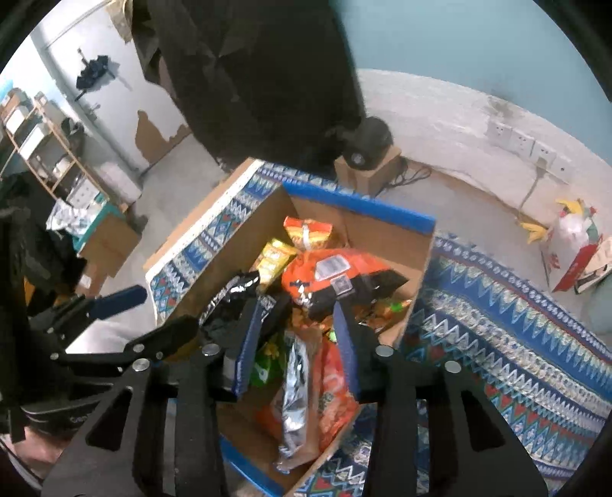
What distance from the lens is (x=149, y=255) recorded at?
117.1cm

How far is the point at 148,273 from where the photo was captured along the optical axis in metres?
0.464

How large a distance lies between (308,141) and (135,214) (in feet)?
4.913

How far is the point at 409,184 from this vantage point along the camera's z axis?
84.0cm

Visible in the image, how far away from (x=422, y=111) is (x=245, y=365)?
89.1 cm

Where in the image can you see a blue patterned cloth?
(497, 325)

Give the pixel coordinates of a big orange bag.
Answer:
(336,268)

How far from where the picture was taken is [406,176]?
2.831 ft

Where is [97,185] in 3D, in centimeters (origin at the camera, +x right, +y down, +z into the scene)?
(-133.6, -41.8, 112.5)

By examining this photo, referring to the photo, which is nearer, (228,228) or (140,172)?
(228,228)

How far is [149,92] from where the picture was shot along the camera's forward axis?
158.2cm

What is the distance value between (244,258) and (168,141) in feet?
7.849

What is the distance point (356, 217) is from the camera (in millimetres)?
295

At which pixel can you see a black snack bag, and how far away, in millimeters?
(233, 302), 245 millimeters

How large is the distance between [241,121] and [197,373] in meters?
0.667

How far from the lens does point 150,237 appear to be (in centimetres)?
125.6

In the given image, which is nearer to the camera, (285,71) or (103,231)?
(285,71)

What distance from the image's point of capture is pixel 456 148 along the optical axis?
0.646m

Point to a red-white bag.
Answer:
[570,244]

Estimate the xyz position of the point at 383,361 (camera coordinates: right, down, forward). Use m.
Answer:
(0.030, 0.039, 0.070)

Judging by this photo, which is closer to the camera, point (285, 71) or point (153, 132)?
point (285, 71)

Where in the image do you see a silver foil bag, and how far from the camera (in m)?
(294, 394), 0.191 m

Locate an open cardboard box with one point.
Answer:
(417, 275)
